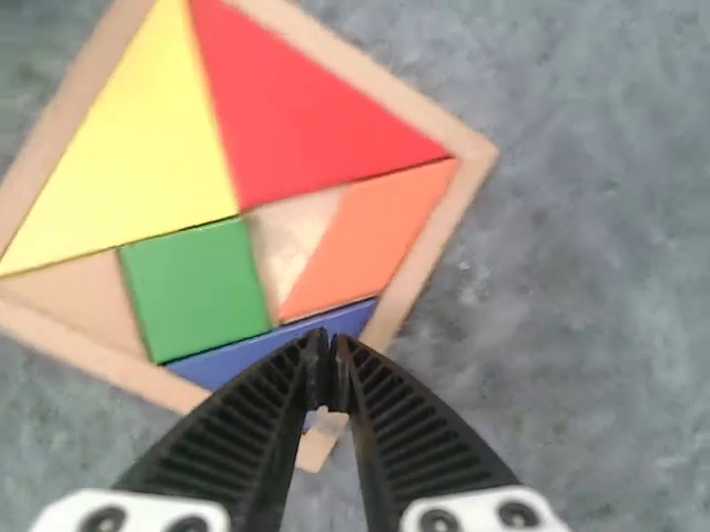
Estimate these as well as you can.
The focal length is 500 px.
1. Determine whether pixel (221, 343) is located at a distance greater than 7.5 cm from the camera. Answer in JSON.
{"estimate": true}
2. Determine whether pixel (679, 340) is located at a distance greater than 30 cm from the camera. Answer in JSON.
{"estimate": false}
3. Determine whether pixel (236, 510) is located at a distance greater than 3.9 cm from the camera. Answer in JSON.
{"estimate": true}
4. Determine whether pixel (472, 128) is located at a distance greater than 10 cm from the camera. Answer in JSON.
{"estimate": true}
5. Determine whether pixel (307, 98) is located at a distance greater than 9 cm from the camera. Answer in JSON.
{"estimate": true}
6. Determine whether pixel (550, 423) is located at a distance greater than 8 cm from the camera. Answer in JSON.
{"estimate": true}
